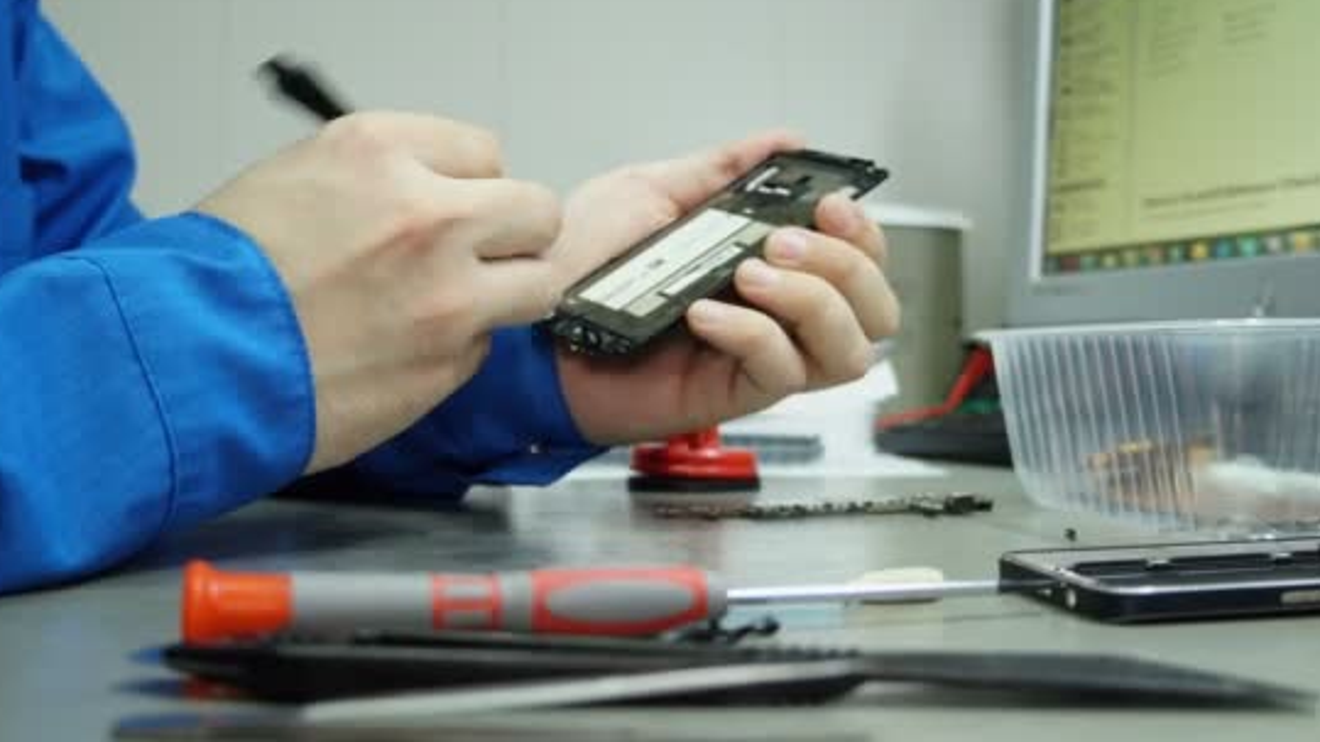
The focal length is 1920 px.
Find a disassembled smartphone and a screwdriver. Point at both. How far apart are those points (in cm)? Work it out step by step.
Disassembled smartphone: pixel (701, 251), depth ≈ 66.0 cm
Screwdriver: pixel (505, 598), depth ≈ 43.2 cm
Offset in the image plane ≈ 10.1 cm
Depth offset = 66.0 - 43.2 = 22.8 cm
Total distance = √(offset in the image plane² + depth offset²) = √(10.1² + 22.8²) = 24.9 cm
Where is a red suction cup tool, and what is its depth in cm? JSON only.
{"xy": [694, 466], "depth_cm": 75.7}
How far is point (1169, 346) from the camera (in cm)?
61.7
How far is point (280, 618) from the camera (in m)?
0.421
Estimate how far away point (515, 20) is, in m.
1.024
